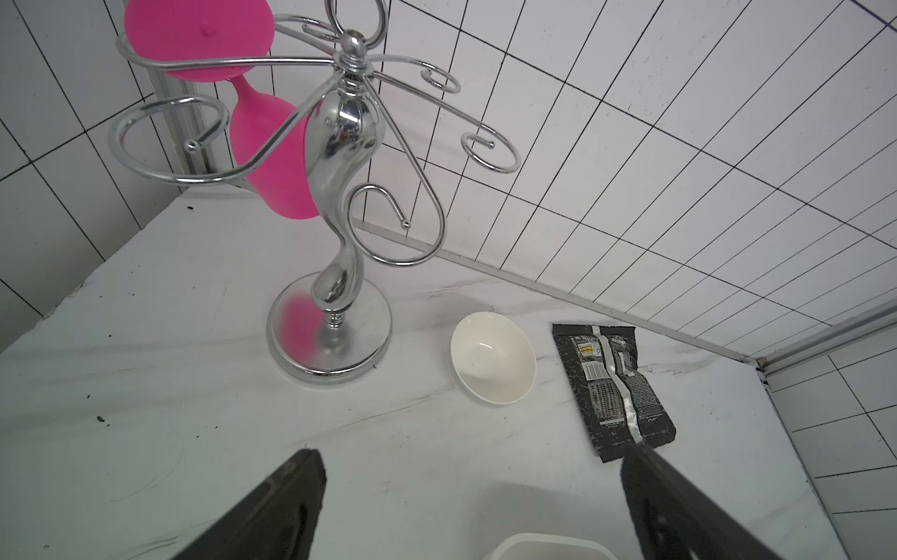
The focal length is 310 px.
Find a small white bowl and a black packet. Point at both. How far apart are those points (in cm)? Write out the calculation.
Small white bowl: pixel (493, 358), depth ≈ 44.7 cm
Black packet: pixel (577, 341), depth ≈ 53.2 cm
Difference across the image ≈ 14.9 cm
Depth difference = 53.2 − 44.7 = 8.5 cm
Total distance = √(difference across the image² + depth difference²) = √(14.9² + 8.5²) = 17.2 cm
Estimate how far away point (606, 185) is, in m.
0.47
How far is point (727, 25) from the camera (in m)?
0.33
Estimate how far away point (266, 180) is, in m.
0.27
